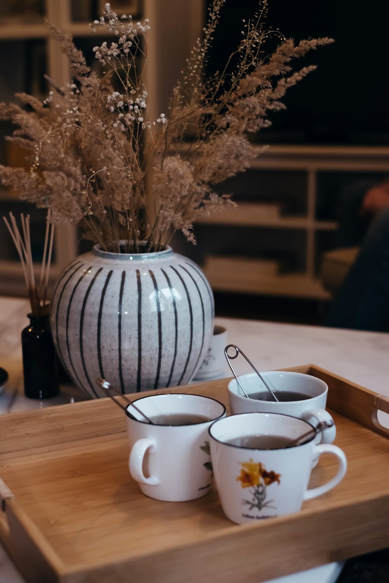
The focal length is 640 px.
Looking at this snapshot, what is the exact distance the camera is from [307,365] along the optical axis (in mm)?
891

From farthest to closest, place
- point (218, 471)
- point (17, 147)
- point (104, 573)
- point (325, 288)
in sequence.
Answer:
1. point (17, 147)
2. point (325, 288)
3. point (218, 471)
4. point (104, 573)

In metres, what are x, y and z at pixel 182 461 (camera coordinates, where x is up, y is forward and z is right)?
(-0.15, 0.58, -0.01)

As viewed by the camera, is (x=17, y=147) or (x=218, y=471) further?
(x=17, y=147)

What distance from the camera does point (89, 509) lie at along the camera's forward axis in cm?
59

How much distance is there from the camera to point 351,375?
1002mm

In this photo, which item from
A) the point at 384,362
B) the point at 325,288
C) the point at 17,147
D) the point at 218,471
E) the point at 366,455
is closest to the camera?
the point at 218,471

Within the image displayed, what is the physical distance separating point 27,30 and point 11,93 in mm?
382

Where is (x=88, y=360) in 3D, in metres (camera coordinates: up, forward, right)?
(-0.09, 0.81, -0.13)

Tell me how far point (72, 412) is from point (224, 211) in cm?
267

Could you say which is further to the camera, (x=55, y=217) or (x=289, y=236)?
(x=289, y=236)

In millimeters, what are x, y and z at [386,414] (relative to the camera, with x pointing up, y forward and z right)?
(-162, 844, 252)

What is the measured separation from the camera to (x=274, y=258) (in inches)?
135

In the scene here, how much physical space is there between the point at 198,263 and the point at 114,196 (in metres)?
2.99

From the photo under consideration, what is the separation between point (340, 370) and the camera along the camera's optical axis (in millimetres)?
1024

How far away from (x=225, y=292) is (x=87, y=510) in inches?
126

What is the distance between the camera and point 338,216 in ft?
10.4

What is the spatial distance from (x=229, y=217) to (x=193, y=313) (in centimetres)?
260

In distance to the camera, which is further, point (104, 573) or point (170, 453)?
point (170, 453)

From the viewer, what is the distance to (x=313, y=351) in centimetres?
113

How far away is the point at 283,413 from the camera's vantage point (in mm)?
628

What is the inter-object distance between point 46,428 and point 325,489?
329 mm

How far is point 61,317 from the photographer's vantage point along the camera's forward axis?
2.71 feet
